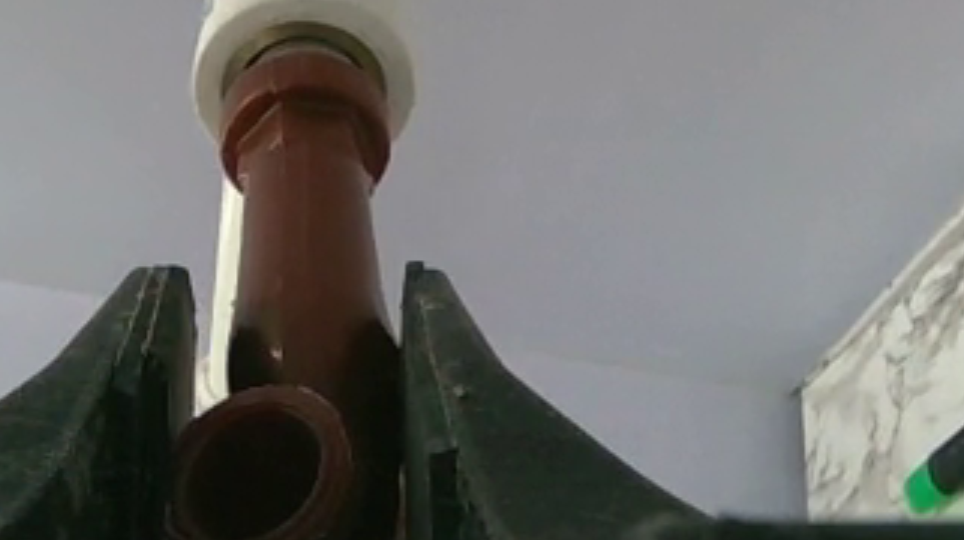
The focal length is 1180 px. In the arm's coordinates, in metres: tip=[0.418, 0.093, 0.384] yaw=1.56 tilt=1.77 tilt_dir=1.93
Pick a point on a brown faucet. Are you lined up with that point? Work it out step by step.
Brown faucet: at (298, 181)
Where the gripper would land if lowered vertically: (296, 303)
Offset right in the picture ≈ 0.018 m
Offset up in the picture ≈ 0.006 m
Picture right, in the arm's axes = (cos(yaw), sin(yaw)) = (cos(1.56), sin(1.56)) = (0.011, 1.000)
Picture up, in the arm's axes = (-sin(yaw), cos(yaw)) = (-1.000, 0.011)
Move = offset right × picture right + offset up × picture up = 0.018 × (0.011, 1.000) + 0.006 × (-1.000, 0.011) = (-0.006, 0.018) m
Target = tip + move = (0.418, 0.093) + (-0.006, 0.018) = (0.412, 0.111) m
Distance to move = √((-0.006)² + 0.018²) = 0.019 m
Lined up (within 0.02 m)? 0.019 < 0.02, so yes
